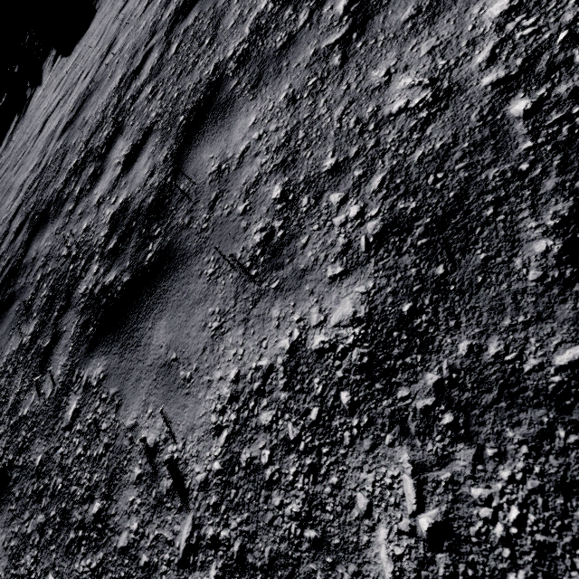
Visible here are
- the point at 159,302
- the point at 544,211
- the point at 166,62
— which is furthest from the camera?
the point at 166,62

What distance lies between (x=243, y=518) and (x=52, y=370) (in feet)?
8.73

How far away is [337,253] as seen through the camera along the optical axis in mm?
1325

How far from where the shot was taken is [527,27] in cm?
112

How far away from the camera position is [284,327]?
1.38 meters

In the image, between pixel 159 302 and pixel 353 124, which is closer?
pixel 353 124

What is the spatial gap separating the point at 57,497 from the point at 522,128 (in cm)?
344

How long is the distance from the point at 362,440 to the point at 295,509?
388mm

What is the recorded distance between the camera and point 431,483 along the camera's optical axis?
0.89 meters

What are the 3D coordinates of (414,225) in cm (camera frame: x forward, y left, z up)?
(115, -50, 25)

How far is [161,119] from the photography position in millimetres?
3117

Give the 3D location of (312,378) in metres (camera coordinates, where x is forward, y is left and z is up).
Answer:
(1.22, -0.10, -0.37)

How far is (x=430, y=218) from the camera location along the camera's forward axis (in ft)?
3.69

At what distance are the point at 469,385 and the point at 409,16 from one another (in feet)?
5.95

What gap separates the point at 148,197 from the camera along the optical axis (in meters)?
2.71

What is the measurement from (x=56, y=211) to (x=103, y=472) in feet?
14.2

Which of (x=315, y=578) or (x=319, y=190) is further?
(x=319, y=190)

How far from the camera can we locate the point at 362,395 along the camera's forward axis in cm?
108

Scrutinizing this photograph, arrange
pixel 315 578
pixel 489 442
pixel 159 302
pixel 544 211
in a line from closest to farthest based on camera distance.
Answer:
1. pixel 489 442
2. pixel 544 211
3. pixel 315 578
4. pixel 159 302

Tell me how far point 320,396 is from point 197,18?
4.43 meters

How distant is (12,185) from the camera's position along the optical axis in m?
8.14

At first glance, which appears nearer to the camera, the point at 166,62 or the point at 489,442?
the point at 489,442

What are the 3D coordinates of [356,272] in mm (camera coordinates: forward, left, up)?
(1241, -289, 72)
